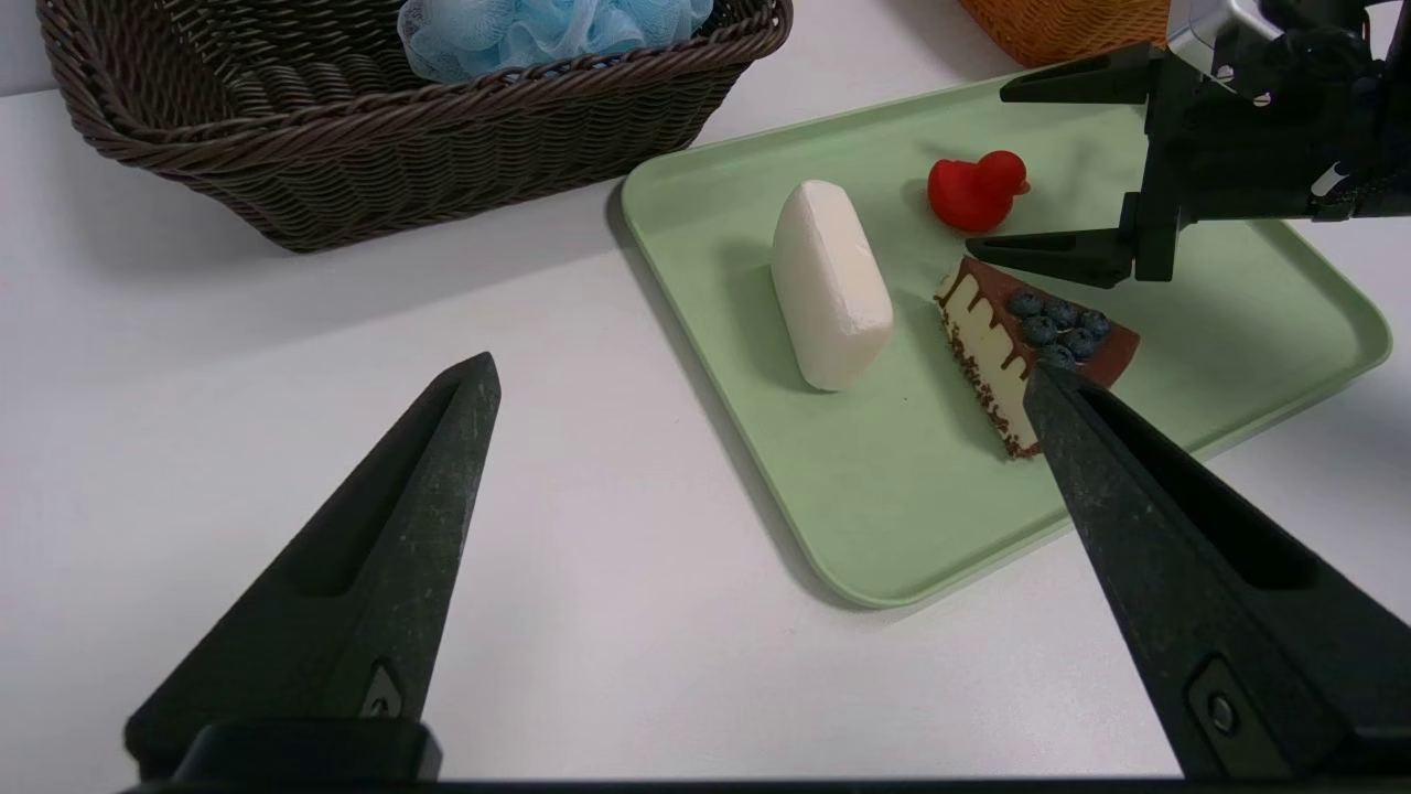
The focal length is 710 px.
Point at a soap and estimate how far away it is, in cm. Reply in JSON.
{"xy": [830, 283], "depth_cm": 30.5}
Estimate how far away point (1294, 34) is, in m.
0.255
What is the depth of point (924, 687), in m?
0.284
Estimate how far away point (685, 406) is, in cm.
33.5
